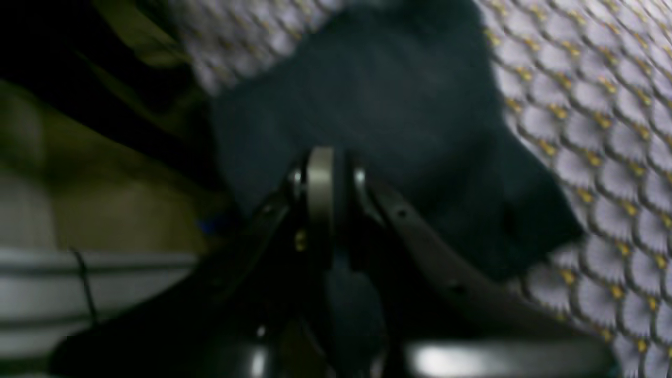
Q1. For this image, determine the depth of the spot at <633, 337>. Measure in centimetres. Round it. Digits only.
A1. 17

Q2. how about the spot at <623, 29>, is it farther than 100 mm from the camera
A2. Yes.

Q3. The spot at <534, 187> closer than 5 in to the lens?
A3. No.

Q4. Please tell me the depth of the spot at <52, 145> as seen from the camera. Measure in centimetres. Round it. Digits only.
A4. 114

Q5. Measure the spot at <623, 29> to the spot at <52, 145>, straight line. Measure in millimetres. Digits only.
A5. 1643

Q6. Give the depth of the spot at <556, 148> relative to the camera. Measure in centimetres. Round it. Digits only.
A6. 20

